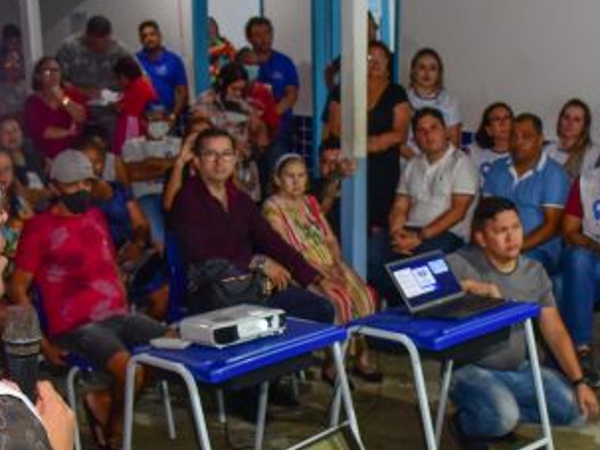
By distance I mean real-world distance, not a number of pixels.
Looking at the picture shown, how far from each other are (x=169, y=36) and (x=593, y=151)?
5.76 meters

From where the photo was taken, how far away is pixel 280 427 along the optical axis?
530 cm

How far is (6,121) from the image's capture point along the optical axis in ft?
24.0

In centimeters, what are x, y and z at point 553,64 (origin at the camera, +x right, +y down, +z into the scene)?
(185, -116, 771)

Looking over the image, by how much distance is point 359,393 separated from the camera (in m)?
5.76

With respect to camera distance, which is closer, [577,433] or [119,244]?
[577,433]

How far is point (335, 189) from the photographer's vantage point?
642 cm

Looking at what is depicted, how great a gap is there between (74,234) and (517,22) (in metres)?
4.27

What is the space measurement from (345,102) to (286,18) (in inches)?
164

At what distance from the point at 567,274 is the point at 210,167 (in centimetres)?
219

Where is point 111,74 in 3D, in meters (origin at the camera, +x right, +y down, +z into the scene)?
(-1.62, -1.30, 9.61)

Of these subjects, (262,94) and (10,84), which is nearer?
(262,94)

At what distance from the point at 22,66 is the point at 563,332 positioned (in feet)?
25.5

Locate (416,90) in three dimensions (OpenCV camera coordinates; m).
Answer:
(0.84, -0.95, 7.61)

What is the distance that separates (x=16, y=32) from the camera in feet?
39.6

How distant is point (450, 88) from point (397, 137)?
143 cm

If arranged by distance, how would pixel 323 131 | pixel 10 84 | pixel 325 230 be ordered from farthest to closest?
pixel 10 84
pixel 323 131
pixel 325 230

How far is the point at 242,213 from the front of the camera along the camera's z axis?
5.45 meters

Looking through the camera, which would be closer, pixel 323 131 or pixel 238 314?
pixel 238 314

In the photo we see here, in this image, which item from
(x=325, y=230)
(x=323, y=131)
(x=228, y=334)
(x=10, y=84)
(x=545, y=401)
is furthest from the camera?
(x=10, y=84)

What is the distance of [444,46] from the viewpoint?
8.52 meters

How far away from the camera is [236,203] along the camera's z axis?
214 inches

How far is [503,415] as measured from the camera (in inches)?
183
